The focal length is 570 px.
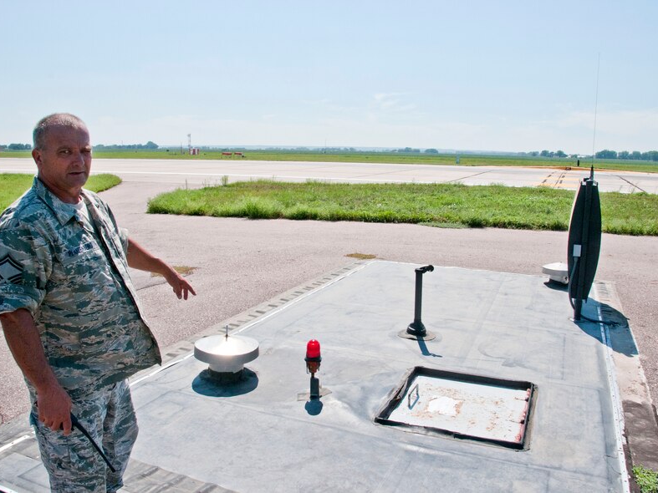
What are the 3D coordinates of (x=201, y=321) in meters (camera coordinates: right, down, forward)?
(-1.40, 0.83, 6.31)

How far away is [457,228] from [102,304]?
1161 cm

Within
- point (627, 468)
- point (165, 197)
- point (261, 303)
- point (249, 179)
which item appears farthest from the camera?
point (249, 179)

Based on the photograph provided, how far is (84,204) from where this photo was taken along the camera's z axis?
8.51ft

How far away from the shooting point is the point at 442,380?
15.1ft

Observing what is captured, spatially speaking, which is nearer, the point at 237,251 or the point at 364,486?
the point at 364,486

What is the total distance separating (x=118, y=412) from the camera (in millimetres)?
2722

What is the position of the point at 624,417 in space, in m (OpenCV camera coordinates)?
(2.09, 1.21, 4.01)

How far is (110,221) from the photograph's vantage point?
2.79 meters

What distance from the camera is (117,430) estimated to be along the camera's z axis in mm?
2750

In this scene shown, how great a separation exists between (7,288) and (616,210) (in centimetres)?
1790

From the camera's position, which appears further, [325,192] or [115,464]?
[325,192]

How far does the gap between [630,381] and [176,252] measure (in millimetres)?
7713

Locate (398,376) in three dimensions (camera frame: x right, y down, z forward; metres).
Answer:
(0.56, 1.05, 4.59)

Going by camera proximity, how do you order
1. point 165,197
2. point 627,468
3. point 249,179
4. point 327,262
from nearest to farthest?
point 627,468 → point 327,262 → point 165,197 → point 249,179

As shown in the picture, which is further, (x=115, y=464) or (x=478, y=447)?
(x=478, y=447)

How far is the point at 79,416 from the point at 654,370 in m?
4.73

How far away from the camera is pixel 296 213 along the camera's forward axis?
1509 cm

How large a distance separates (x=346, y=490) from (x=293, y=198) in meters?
15.9

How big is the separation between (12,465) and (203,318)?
3135 millimetres

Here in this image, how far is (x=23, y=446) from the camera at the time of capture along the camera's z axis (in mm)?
3535

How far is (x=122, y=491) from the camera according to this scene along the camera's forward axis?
121 inches

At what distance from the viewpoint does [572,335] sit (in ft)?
18.5
